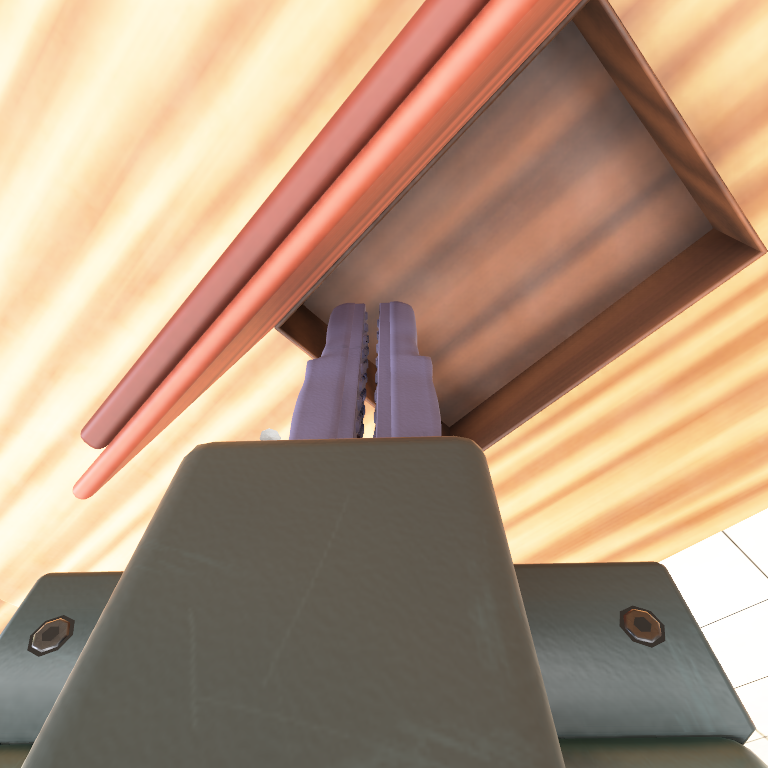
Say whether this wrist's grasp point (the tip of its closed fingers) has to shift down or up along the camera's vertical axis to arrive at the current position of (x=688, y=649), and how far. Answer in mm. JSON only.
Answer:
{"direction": "down", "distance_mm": 48}

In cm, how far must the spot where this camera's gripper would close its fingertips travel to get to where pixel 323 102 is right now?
17.3

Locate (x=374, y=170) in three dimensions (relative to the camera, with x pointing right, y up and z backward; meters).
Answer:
(-0.002, 0.041, -0.095)

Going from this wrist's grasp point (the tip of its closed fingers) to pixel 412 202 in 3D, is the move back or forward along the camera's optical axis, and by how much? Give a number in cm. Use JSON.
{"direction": "forward", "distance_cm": 12.8}

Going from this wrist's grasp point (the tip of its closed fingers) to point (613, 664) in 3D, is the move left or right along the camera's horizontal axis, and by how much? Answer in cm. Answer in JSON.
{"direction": "right", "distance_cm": 2.8}

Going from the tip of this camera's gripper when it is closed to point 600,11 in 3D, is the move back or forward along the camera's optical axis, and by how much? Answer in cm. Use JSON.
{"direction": "forward", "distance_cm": 4.5}

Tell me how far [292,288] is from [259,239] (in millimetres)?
43

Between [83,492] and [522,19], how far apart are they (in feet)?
0.513

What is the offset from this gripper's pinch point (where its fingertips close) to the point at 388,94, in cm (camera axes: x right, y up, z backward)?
(0.4, 3.2, 7.8)

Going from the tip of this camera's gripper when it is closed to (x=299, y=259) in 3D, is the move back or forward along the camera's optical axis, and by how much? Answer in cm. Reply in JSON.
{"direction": "back", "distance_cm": 6.2}

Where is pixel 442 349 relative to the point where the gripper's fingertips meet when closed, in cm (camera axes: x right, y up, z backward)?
(4.5, 0.4, -18.1)

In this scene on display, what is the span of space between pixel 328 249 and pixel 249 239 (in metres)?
0.040

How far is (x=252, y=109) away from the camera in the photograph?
0.899 ft

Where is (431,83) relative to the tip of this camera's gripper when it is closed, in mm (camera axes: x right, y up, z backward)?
(12, 33, 80)

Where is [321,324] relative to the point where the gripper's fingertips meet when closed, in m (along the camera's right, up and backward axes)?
(-0.039, 0.020, -0.167)

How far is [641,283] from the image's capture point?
31.8 centimetres

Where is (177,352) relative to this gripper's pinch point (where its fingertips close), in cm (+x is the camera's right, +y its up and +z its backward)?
(-4.6, -1.2, 4.9)

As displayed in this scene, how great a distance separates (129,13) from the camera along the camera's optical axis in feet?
0.828

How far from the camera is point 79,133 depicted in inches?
11.13

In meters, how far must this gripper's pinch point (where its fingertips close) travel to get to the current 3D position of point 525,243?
0.180
